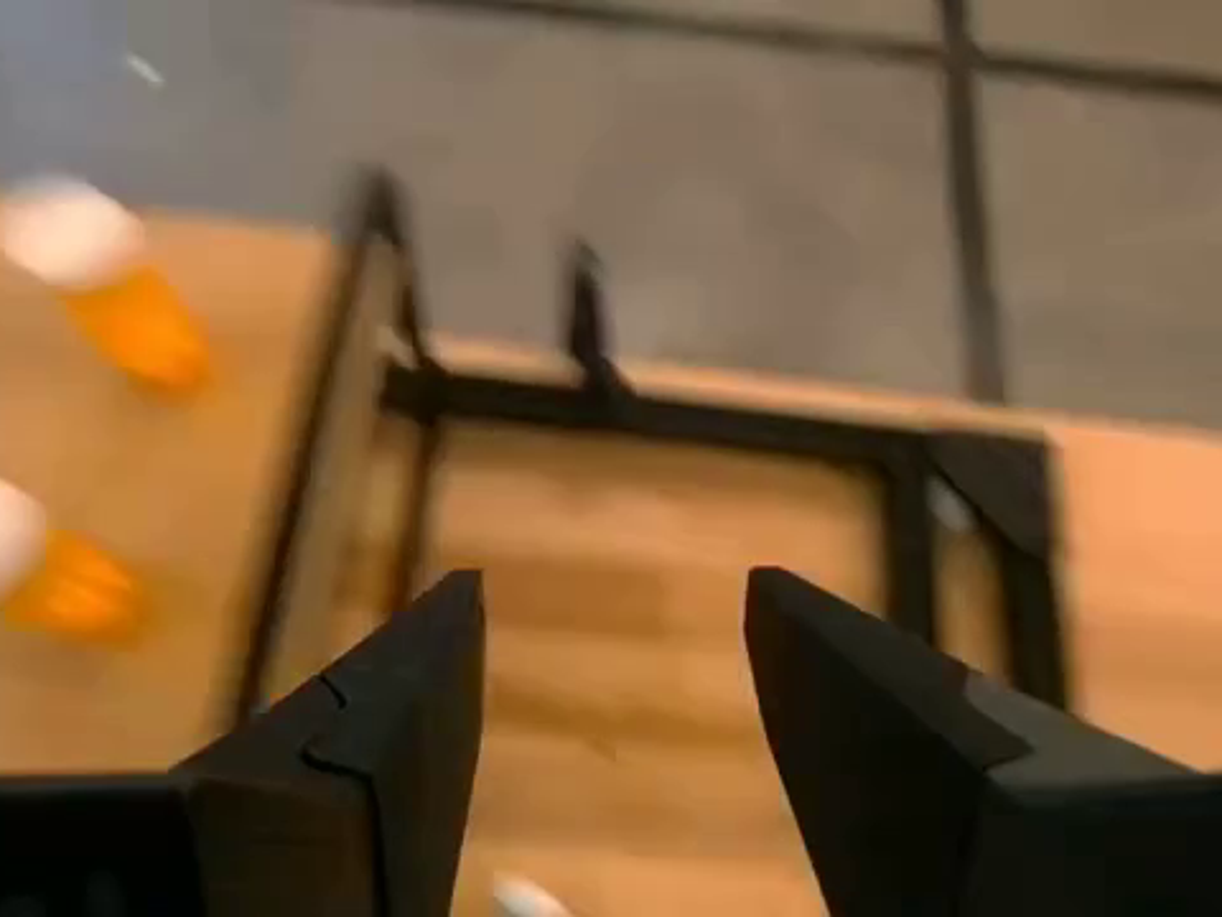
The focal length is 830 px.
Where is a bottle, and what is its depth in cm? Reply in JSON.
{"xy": [67, 233], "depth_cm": 21.3}
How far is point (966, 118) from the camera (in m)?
1.658
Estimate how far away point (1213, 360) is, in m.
1.454
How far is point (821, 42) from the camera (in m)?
1.722
